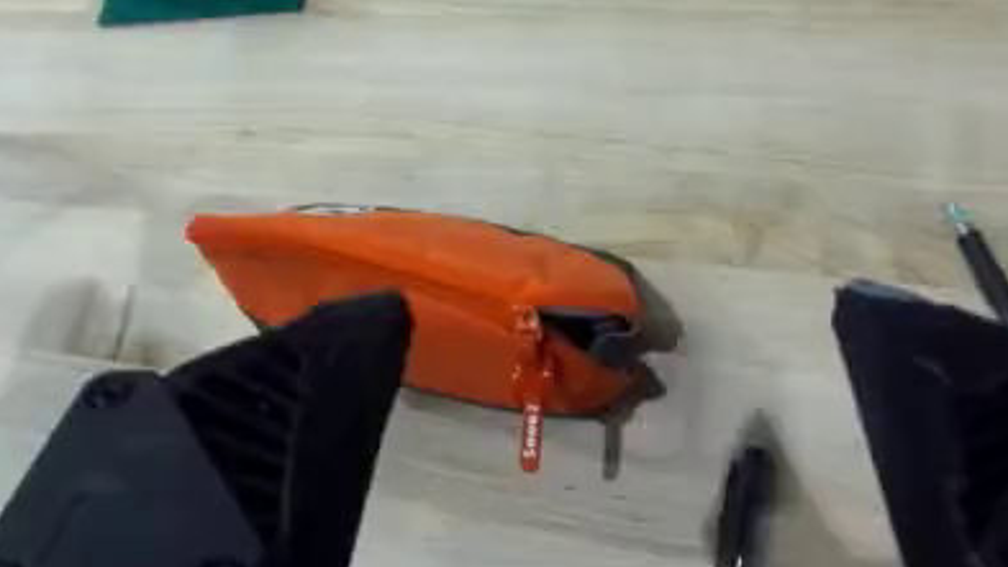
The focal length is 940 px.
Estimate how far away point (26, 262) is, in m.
0.586
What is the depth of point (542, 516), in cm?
44.1
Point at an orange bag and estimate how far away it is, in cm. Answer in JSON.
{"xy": [521, 301], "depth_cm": 37.9}
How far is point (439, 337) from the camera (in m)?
0.407
